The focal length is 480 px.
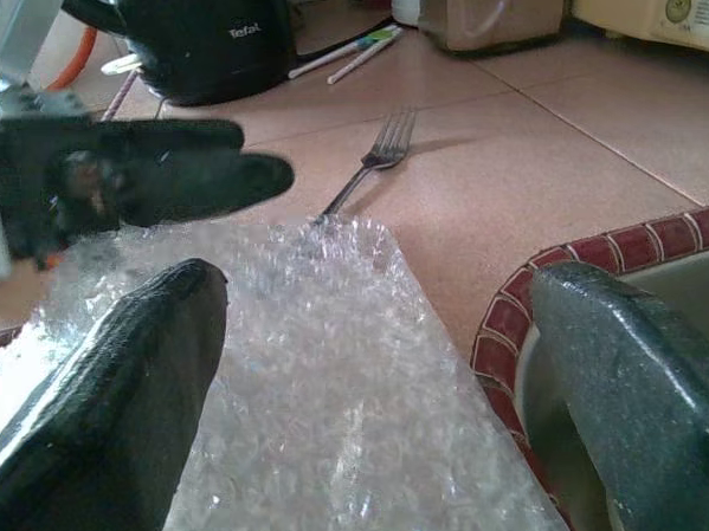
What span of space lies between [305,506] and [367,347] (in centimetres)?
4.8

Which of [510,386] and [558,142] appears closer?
[510,386]

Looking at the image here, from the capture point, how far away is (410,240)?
241mm

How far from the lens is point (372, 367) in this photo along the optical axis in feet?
0.452

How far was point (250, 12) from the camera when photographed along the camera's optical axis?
0.401 metres

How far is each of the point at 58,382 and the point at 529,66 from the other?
0.435 metres

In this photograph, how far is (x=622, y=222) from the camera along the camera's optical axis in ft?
0.739

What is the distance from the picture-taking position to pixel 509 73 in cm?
39.8

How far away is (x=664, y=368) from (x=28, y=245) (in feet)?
0.585

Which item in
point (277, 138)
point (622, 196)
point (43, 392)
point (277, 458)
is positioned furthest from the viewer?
point (277, 138)

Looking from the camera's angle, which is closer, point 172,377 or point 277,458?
point 172,377

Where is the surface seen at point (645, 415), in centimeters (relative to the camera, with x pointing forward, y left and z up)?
(6.5, -4.0, -2.1)

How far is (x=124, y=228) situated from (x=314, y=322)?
0.254 feet

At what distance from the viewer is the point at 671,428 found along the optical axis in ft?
0.198

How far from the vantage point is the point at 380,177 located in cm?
29.7

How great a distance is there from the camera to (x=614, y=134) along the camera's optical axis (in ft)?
0.954

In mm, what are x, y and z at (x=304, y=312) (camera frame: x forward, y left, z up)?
(158, 16, -16)
